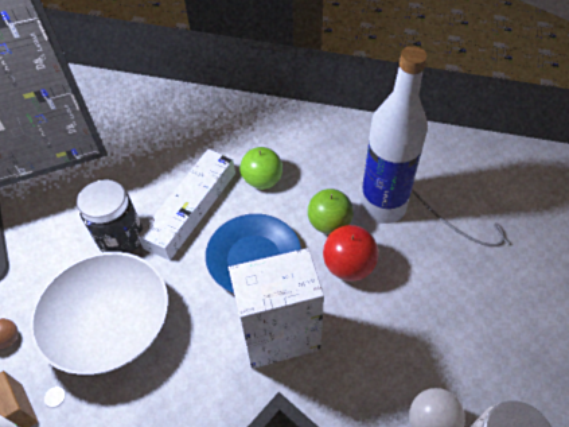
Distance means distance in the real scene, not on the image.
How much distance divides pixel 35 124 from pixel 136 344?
31.3cm

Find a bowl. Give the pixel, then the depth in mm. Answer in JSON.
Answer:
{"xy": [98, 313], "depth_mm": 792}

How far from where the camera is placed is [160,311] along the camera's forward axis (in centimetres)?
76.2

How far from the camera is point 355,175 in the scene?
92.4cm

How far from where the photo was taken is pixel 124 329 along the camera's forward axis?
777mm

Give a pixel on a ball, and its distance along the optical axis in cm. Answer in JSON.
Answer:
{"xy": [0, 333], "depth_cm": 74.5}

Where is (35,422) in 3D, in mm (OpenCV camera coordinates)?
(-304, 256, 710)

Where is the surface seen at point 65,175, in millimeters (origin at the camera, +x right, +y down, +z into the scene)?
(-356, -62, 938)

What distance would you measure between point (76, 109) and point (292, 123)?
38.0 cm

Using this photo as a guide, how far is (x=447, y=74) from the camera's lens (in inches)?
35.75

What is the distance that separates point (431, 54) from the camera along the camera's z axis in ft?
8.168

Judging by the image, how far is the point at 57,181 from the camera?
932mm

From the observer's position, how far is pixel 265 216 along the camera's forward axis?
85.9cm

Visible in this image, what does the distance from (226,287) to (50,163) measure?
29.7cm

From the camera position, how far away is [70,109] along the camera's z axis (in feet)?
2.429
